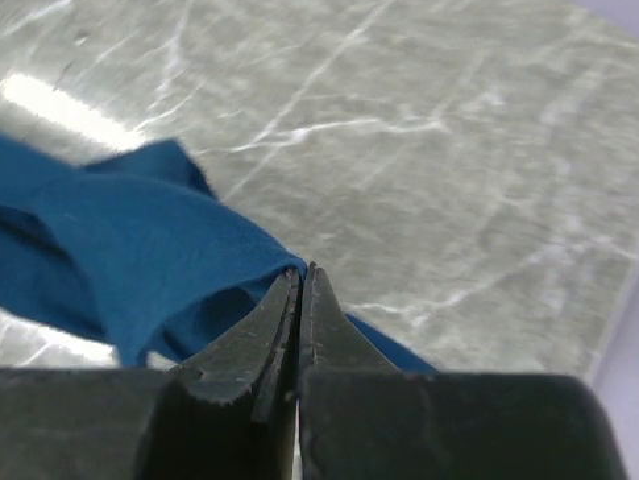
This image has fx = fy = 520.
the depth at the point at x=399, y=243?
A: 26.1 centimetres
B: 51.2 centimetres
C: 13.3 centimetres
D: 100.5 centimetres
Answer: B
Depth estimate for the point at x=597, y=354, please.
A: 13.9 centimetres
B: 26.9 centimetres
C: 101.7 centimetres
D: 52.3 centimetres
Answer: D
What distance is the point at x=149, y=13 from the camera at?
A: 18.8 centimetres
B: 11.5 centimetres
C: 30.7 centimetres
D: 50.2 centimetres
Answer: D
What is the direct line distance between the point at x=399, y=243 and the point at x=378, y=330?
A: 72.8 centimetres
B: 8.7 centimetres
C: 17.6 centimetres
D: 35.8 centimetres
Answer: B
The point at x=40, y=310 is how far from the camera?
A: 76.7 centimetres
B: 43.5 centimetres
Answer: B
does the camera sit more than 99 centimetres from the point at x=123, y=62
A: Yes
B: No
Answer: B
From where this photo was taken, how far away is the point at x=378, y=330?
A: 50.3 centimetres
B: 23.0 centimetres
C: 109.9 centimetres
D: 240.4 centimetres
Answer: A
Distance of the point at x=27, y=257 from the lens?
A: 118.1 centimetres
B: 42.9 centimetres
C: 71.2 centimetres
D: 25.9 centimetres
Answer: B
